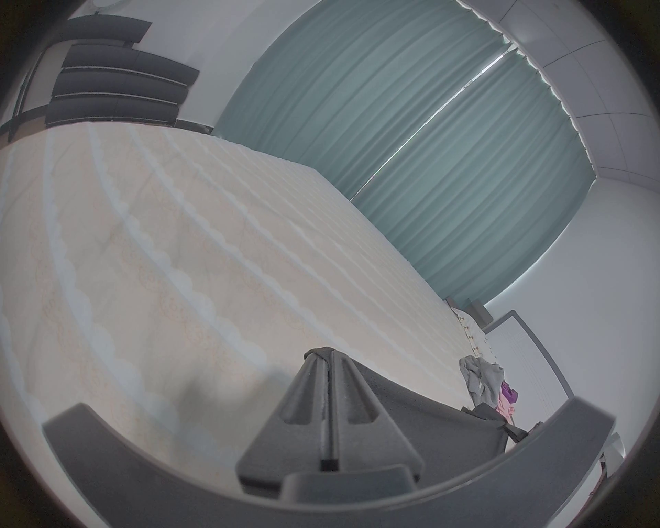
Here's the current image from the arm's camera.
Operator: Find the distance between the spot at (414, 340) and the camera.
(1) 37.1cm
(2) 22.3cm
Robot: (1) 37.1cm
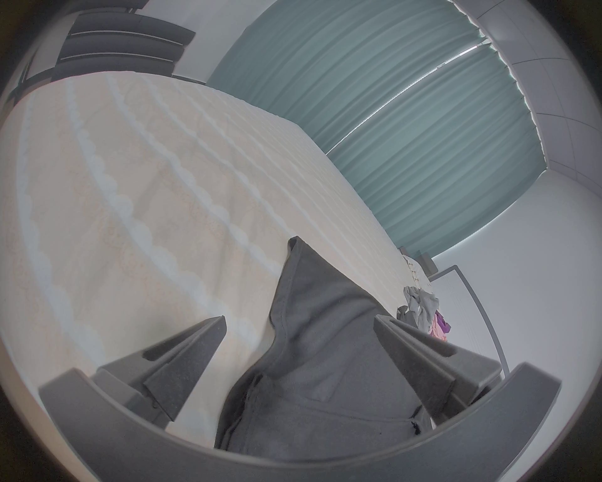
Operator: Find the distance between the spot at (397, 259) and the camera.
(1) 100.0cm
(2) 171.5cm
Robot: (1) 100.0cm
